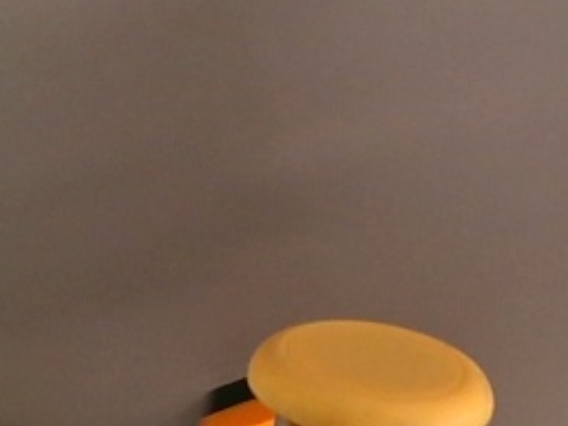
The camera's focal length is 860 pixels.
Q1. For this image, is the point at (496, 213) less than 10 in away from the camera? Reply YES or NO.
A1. NO

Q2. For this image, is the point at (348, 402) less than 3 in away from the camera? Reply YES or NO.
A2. NO

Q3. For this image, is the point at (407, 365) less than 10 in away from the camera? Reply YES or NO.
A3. YES

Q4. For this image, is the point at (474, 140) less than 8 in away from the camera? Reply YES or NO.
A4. NO

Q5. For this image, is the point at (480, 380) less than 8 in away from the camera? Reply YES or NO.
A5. YES

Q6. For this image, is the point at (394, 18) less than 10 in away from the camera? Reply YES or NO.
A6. NO

